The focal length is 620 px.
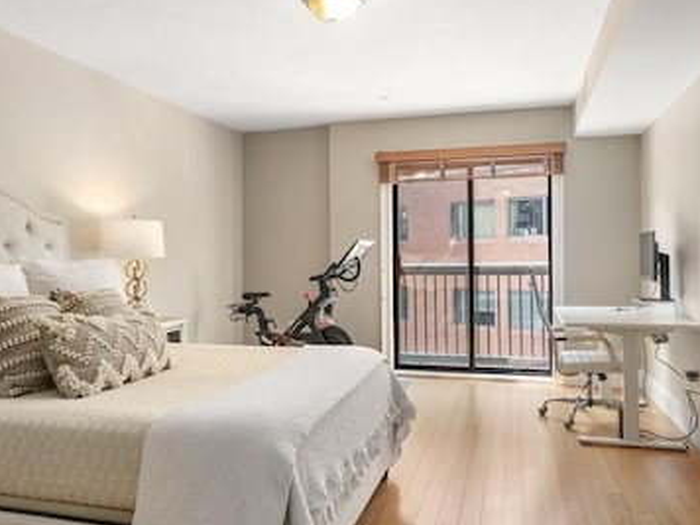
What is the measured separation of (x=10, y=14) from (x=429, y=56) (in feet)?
7.63

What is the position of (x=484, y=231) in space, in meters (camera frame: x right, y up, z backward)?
(1.23, 0.29, -5.65)

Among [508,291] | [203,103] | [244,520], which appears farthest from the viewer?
[508,291]

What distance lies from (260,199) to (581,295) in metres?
3.07

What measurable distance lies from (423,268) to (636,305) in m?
1.84

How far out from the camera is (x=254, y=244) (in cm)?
605

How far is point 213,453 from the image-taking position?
5.34 feet

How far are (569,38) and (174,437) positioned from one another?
121 inches

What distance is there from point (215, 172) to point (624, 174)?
3.55m

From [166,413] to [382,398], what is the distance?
1.18m

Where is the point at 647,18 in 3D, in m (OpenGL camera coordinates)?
(1.25, 1.02, -2.60)

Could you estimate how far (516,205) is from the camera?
18.4 feet

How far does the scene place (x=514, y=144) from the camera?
5.34 m

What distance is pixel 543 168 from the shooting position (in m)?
5.31

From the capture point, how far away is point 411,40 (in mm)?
3529

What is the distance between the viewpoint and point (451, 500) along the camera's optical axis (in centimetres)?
281

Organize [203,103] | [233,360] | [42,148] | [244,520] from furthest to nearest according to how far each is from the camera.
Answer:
[203,103] → [42,148] → [233,360] → [244,520]

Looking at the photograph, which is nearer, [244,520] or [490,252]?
[244,520]

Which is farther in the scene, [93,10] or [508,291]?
[508,291]

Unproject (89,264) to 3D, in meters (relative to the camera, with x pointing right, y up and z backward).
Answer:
(-1.33, -0.01, -3.14)

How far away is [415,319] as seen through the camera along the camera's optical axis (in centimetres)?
593

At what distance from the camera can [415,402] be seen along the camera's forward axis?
15.2ft

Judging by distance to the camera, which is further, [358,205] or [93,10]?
[358,205]
